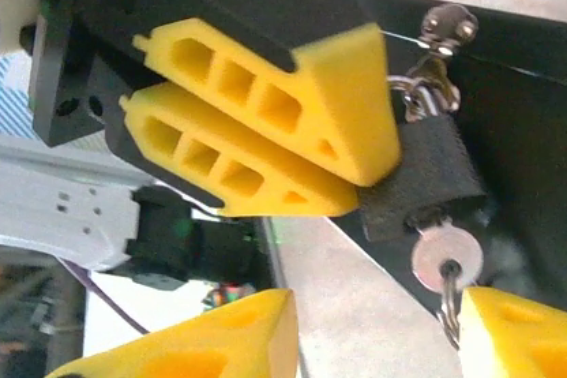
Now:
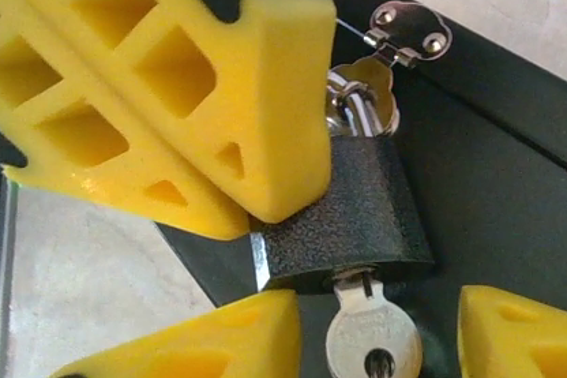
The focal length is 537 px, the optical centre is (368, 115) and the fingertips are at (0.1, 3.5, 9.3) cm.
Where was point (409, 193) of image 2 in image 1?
[464, 148]
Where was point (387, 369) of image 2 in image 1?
[455, 272]
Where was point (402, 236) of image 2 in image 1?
[458, 180]
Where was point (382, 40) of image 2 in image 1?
[432, 41]
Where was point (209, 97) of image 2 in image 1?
[301, 117]
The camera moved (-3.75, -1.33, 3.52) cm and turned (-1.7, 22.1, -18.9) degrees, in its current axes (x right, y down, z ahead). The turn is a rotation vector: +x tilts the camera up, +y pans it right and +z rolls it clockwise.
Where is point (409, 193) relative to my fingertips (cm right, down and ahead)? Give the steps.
Same point in image 1: (464, 148)
Lens distortion: small
With the camera's turn undone = (464, 148) rotated by (1.7, -22.1, 18.9) degrees = (245, 127)
Disparity in x = 245 - 409 = -164 px
Pixels from centre = 245 - 368 = -123 px
Depth = (focal length × move right - pixels from centre × move ahead) / disparity = (537 × (-3.75) - (-123) × 3.52) / (-164) = (-2013.75 - (-432.96)) / (-164) = -1580.79 / (-164) = 9.6 cm
Right of the camera = (x - centre x) × depth / focal length = (409 - 368) × 9.6 / 537 = 0.7 cm
Down from the camera = (y - centre y) × depth / focal length = (193 - 115) × 9.6 / 537 = 1.4 cm
From the fingertips = (right, down, depth) - fingertips = (0.7, 1.4, 9.6) - (0.1, 3.5, 9.3) = (0.6, -2.1, 0.3) cm
Between the fingers? maybe
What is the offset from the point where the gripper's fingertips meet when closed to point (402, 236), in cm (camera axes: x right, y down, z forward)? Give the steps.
Same point in image 1: (458, 180)
Lens distortion: small
With the camera's turn undone = (458, 180) rotated by (1.7, -22.1, 18.9) degrees = (228, 156)
Disparity in x = 228 - 402 = -174 px
Pixels from centre = 228 - 368 = -140 px
Depth = (focal length × move right - pixels from centre × move ahead) / disparity = (537 × (-3.75) - (-140) × 3.52) / (-174) = (-2013.75 - (-492.8)) / (-174) = -1520.95 / (-174) = 8.7 cm
Right of the camera = (x - centre x) × depth / focal length = (402 - 368) × 8.7 / 537 = 0.6 cm
Down from the camera = (y - centre y) × depth / focal length = (236 - 115) × 8.7 / 537 = 2.0 cm
From the fingertips = (right, down, depth) - fingertips = (0.6, 2.0, 8.7) - (0.1, 3.5, 9.3) = (0.5, -1.5, -0.6) cm
Between the fingers? maybe
